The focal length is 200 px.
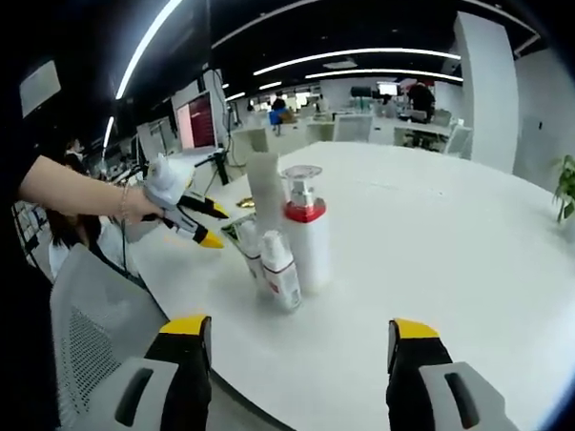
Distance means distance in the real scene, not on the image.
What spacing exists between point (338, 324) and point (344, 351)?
38 millimetres

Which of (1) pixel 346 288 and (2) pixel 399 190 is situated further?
(2) pixel 399 190

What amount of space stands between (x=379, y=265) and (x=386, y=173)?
17.50 inches

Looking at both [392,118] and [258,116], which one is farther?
[258,116]

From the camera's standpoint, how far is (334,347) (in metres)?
0.188

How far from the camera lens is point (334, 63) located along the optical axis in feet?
14.098

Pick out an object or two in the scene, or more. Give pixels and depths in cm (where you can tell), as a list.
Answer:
- round white table (443, 247): 28.3 cm
- red collar (305, 213): 20.3 cm
- small bottle (281, 272): 20.4 cm
- tall tube (264, 190): 22.3 cm
- small tube (250, 247): 22.0 cm
- grey mesh chair (95, 342)

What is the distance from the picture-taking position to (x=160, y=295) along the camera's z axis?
0.291 m

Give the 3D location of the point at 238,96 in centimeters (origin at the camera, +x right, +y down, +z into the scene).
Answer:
(-135.3, -330.6, 474.2)

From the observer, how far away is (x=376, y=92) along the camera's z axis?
4.289 meters

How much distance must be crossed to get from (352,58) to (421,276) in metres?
5.853

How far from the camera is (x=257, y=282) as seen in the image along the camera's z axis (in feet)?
0.821

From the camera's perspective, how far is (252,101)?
192.48 inches

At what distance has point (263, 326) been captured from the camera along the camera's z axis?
0.228 meters

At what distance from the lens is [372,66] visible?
393.5 cm

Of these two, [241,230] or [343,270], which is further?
[343,270]

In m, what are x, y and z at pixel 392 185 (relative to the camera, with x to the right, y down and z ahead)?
(0.307, -0.091, 0.528)

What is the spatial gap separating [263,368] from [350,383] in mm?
98
